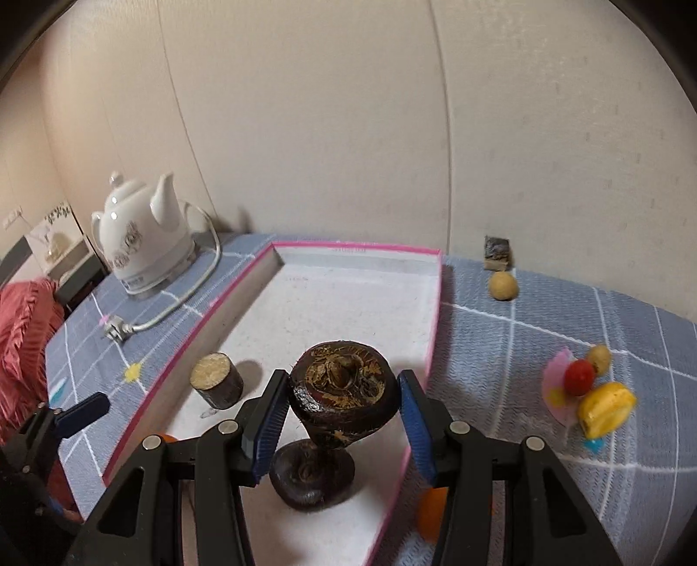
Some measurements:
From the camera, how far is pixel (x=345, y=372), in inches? approx. 4 in
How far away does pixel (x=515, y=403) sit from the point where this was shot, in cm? approx. 14 cm
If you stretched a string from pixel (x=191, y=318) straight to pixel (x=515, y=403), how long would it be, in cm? approx. 32 cm
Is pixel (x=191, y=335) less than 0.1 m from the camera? no
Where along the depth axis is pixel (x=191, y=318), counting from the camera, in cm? approx. 27 cm
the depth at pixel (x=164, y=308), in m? approx. 0.30 m
